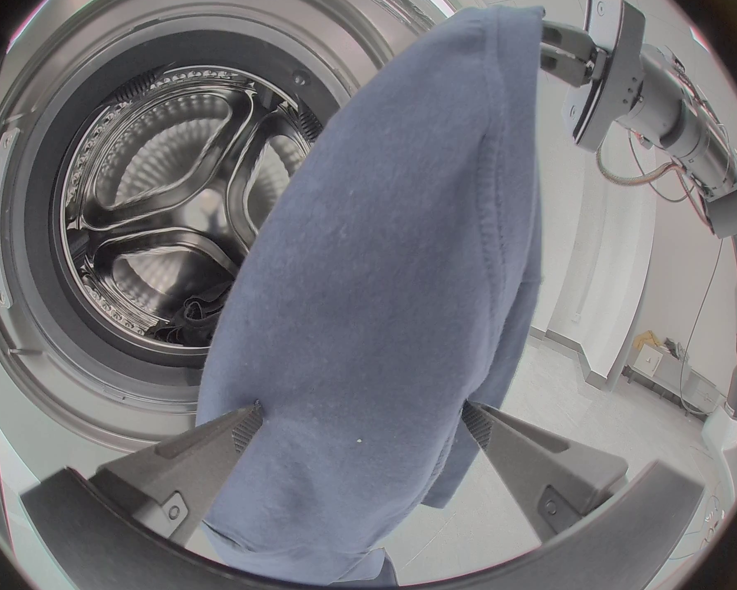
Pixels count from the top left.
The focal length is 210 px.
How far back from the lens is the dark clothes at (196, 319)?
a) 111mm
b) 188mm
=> b)
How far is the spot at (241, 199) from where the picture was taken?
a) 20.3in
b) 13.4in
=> b)
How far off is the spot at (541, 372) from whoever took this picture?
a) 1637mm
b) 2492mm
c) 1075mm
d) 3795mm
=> c)
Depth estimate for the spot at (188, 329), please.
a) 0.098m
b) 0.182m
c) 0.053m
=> b)
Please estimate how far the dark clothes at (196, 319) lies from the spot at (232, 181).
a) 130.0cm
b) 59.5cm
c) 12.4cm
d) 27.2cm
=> d)
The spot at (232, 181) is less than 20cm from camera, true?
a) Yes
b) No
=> b)
